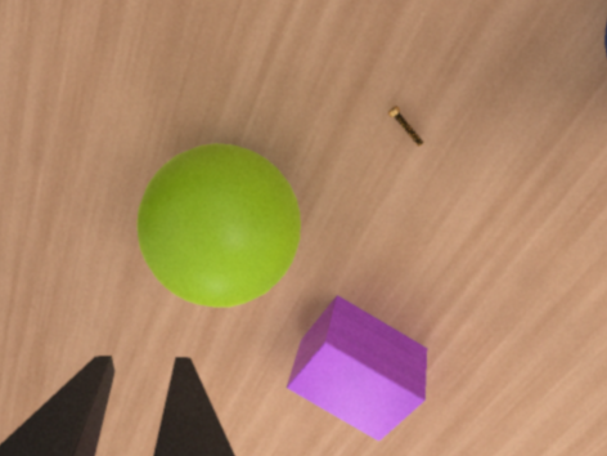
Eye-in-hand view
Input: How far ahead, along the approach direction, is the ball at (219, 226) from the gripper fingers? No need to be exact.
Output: about 91 mm
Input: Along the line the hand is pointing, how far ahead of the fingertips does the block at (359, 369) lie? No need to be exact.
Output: about 97 mm
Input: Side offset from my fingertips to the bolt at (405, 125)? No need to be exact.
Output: 77 mm right
